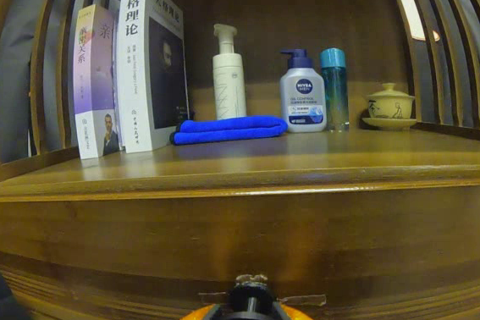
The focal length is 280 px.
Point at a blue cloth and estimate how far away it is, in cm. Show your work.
Position in the image: (249, 127)
Edge pixels: (174, 133), (286, 125)
Apparent span = sqrt((286 - 174)^2 + (133 - 125)^2) = 112 px
Physical span ≈ 13.3 cm
Distance = focal length * physical span / apparent span = 280 * 13.3 / 112 = 33.2 cm
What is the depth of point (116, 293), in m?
0.168
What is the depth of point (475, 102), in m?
0.235
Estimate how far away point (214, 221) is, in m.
0.145
